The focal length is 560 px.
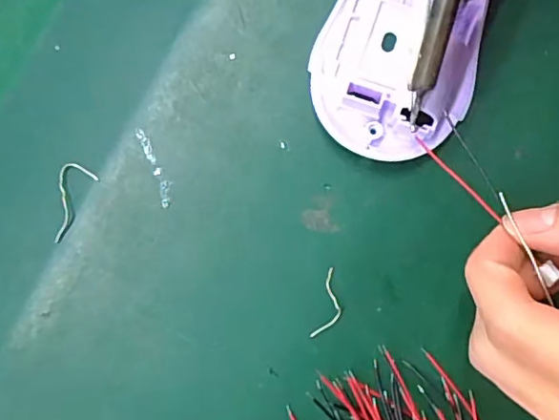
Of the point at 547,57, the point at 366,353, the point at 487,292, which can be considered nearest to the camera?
the point at 487,292

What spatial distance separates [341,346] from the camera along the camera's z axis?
206mm

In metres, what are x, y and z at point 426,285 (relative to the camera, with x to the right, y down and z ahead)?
(0.056, 0.029, 0.210)

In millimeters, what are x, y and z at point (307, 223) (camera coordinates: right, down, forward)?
(11, 5, 215)

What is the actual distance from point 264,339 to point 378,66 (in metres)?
0.115

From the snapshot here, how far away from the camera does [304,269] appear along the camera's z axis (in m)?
0.211

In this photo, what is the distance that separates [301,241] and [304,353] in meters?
0.041

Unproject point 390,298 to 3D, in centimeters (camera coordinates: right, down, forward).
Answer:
(4.2, 3.3, 20.9)

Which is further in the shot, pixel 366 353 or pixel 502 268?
pixel 366 353

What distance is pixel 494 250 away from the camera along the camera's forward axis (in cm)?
18.2

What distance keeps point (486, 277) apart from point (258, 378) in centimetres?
8.9

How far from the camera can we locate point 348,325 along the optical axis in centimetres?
20.8

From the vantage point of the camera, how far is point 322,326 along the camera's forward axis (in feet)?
0.680

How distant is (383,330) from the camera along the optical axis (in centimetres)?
20.8

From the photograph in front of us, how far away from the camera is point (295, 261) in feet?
0.695

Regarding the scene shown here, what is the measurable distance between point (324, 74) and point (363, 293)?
86mm

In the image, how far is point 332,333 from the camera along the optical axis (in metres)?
0.207

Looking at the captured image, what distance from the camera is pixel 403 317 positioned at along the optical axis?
20.8 centimetres

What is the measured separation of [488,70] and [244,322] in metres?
0.138

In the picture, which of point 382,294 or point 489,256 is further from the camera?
point 382,294

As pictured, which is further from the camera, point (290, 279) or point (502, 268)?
point (290, 279)

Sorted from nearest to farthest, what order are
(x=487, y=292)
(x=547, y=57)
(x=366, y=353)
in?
(x=487, y=292), (x=366, y=353), (x=547, y=57)

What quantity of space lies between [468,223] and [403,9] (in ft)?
0.294
